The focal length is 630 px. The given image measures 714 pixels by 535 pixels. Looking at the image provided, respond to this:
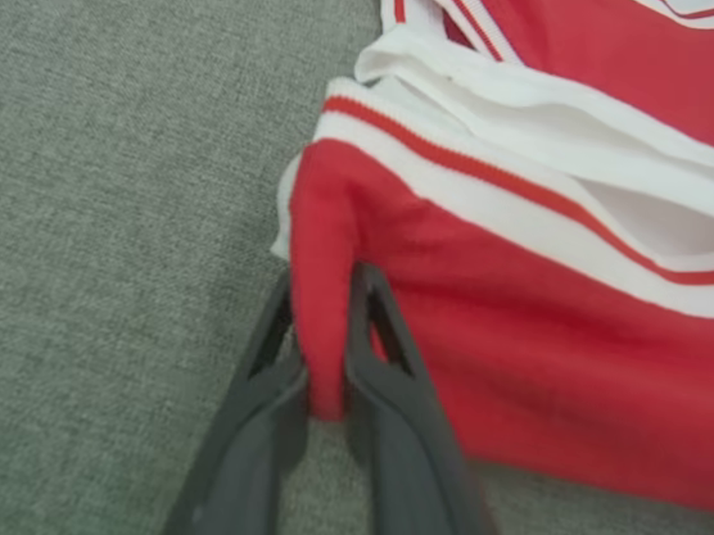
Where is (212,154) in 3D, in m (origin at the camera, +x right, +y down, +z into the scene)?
(-0.033, -0.025, 0.136)

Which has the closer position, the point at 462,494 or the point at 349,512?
the point at 462,494

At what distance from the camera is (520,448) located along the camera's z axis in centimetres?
12.1

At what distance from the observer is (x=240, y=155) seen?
5.46 inches

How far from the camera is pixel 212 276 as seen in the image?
0.122 metres

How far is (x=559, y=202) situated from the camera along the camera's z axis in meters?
0.121

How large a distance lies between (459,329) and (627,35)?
16.7cm

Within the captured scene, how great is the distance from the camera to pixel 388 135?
0.112m

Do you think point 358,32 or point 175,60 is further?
point 358,32

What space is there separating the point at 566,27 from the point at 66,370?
189 millimetres

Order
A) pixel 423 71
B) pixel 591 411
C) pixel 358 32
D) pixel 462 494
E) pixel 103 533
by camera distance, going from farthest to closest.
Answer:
pixel 358 32 → pixel 423 71 → pixel 591 411 → pixel 103 533 → pixel 462 494

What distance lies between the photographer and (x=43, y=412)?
101 mm

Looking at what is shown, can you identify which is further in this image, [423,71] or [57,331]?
[423,71]

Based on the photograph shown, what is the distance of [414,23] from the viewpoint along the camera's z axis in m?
0.184

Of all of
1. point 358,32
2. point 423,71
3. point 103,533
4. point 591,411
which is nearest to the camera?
point 103,533

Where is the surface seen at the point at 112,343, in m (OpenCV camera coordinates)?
(-0.044, 0.014, 0.110)

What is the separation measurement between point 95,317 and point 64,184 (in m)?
0.029

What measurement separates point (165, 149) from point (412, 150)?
0.056 meters

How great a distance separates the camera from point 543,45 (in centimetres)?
20.0

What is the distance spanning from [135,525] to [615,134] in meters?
0.126

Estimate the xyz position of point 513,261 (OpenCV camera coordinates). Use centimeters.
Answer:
(2.7, -0.1, 11.3)

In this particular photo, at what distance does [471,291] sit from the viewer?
0.374 feet

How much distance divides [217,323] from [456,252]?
0.046 meters
